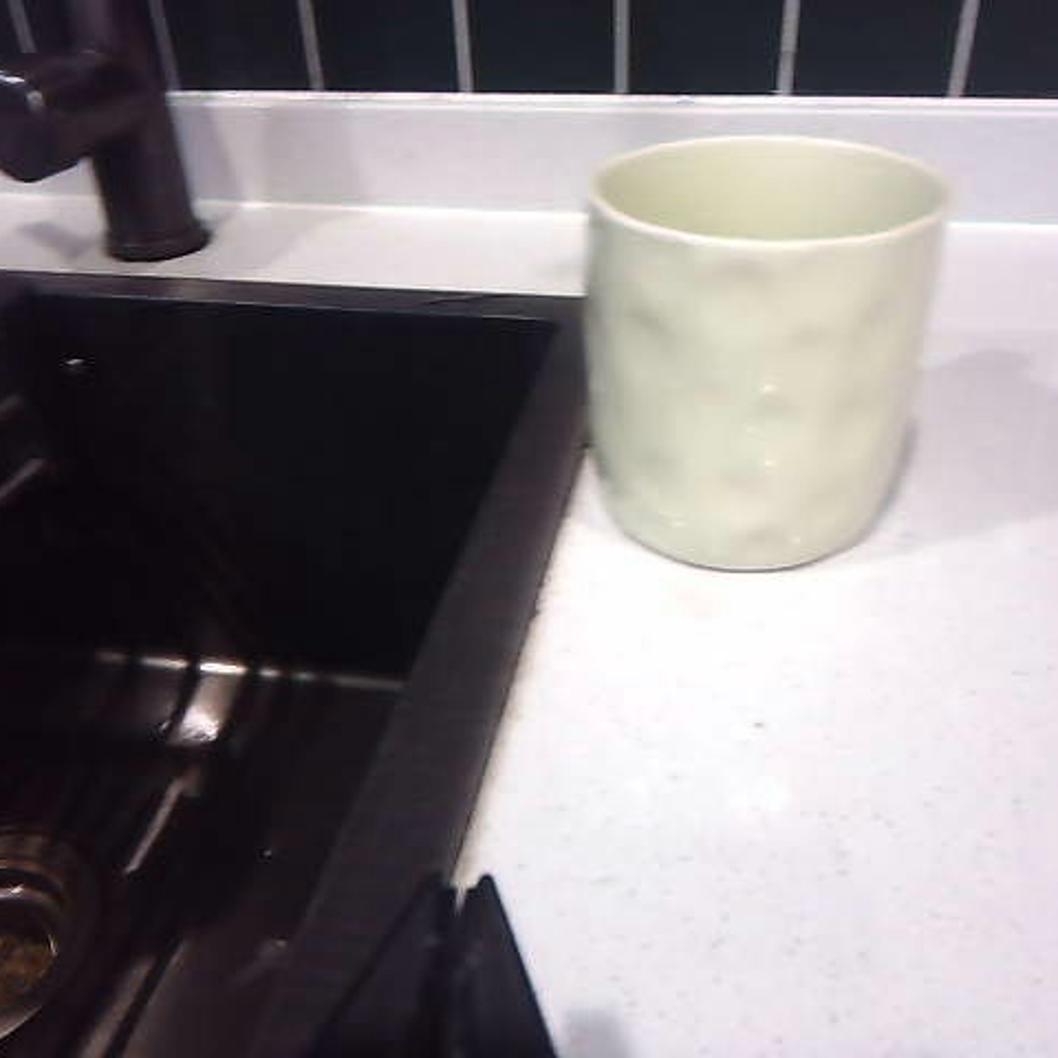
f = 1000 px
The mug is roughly 8.4 centimeters across.
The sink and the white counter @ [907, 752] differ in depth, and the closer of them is the white counter.
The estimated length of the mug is 11.8 centimeters.
